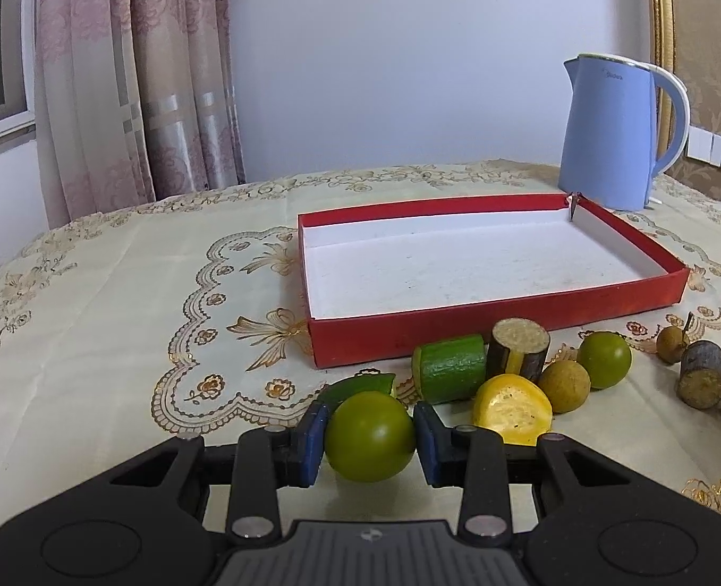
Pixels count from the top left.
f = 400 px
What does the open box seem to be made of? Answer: Cardboard, by the look of it.
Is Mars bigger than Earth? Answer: No, Mars is smaller, with about half of Earth's diameter.
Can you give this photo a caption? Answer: A gripper holds a round green fruit beside cut vegetables and an open box on a table.
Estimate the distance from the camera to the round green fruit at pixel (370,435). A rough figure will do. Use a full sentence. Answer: Looking through the camera, the round green fruit at pixel (370,435) is about 12cm away.
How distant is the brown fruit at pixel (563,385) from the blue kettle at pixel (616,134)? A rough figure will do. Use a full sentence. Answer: In the real scene, the blue kettle at pixel (616,134) and the brown fruit at pixel (563,385) are separated by 46cm, point to point.
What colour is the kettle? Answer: The kettle is light blue.
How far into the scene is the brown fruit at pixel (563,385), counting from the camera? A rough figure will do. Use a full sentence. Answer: The distance from the camera to the brown fruit at pixel (563,385) is 18cm.
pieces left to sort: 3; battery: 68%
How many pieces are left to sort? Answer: There are 3 pieces left to sort.
